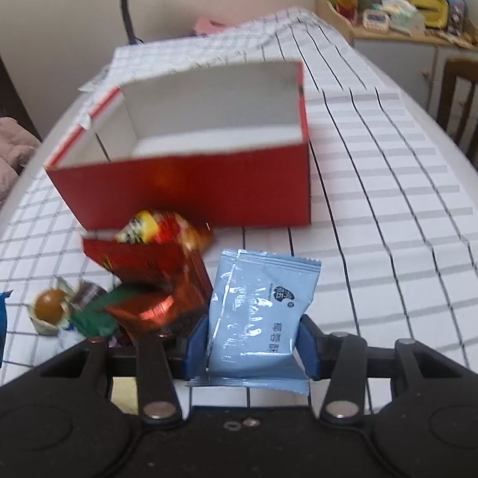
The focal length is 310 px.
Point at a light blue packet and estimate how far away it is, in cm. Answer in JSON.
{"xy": [259, 314], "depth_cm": 13.1}
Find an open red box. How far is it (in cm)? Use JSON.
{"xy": [192, 185], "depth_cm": 28.0}
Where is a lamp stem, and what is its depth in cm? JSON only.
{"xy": [125, 3], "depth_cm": 66.7}
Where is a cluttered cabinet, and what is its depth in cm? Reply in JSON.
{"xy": [404, 11], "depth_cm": 64.7}
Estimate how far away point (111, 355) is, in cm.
8.7
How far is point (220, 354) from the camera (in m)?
0.126
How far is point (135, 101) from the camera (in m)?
0.425
